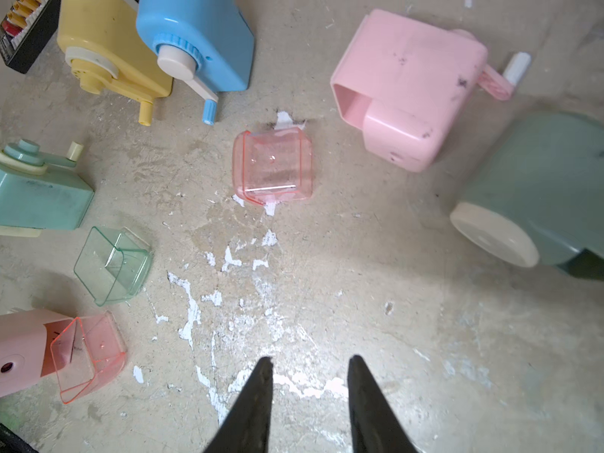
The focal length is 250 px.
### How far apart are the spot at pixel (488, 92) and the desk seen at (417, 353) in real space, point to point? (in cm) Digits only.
18.3

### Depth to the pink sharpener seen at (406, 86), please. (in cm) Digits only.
14.6

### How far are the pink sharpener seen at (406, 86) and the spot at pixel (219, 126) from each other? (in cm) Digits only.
18.0

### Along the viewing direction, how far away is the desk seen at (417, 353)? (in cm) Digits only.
18.2

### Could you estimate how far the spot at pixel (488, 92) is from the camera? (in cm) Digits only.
18.1

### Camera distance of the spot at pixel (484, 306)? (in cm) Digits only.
17.2

